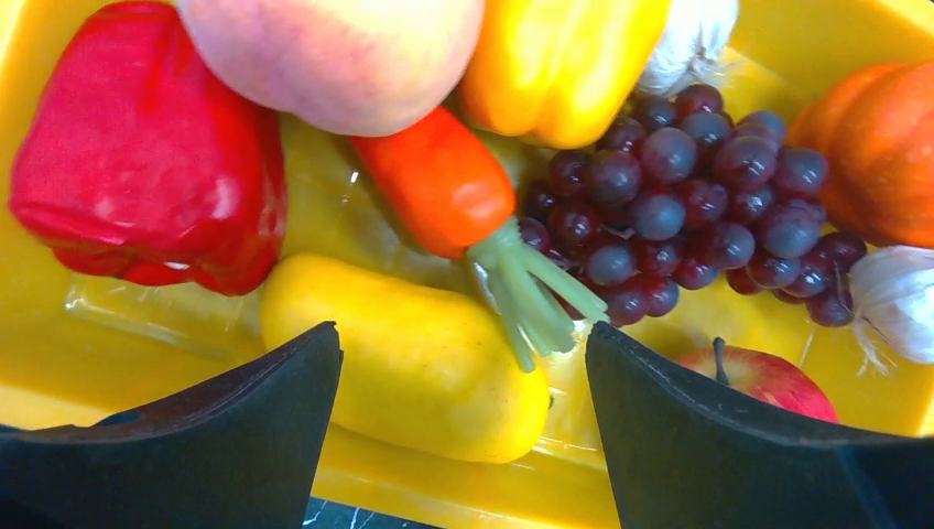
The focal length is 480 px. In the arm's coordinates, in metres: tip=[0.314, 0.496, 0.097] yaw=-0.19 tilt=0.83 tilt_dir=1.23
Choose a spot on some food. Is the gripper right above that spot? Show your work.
Food: pixel (408, 375)
Where the gripper would land: (450, 318)
Gap right in the picture ≈ -0.016 m
Gap up in the picture ≈ -0.018 m
Picture right, in the arm's axes = (cos(yaw), sin(yaw)) = (cos(-0.19), sin(-0.19)) = (0.982, -0.189)
Picture up, in the arm's axes = (-sin(yaw), cos(yaw)) = (0.189, 0.982)
Move = gap right × picture right + gap up × picture up = -0.016 × (0.982, -0.189) + (-0.018) × (0.189, 0.982) = (-0.019, -0.015) m
Target = tip + move = (0.314, 0.496) + (-0.019, -0.015) = (0.295, 0.481) m
Distance to move = √((-0.019)² + (-0.015)²) = 0.024 m
Lined up (within 0.02 m)? 0.024 ≥ 0.02, so no
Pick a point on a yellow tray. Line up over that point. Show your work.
Yellow tray: pixel (44, 364)
Where the gripper would land: (450, 318)
Gap right in the picture ≈ -0.130 m
Gap up in the picture ≈ -0.011 m
Picture right, in the arm's axes = (cos(yaw), sin(yaw)) = (cos(-0.19), sin(-0.19)) = (0.982, -0.189)
Picture up, in the arm's axes = (-sin(yaw), cos(yaw)) = (0.189, 0.982)
Move = gap right × picture right + gap up × picture up = -0.130 × (0.982, -0.189) + (-0.011) × (0.189, 0.982) = (-0.130, 0.014) m
Target = tip + move = (0.314, 0.496) + (-0.130, 0.014) = (0.184, 0.510) m
Distance to move = √((-0.130)² + 0.014²) = 0.131 m
Lined up before moving (within 0.02 m)? 0.131 ≥ 0.02, so no
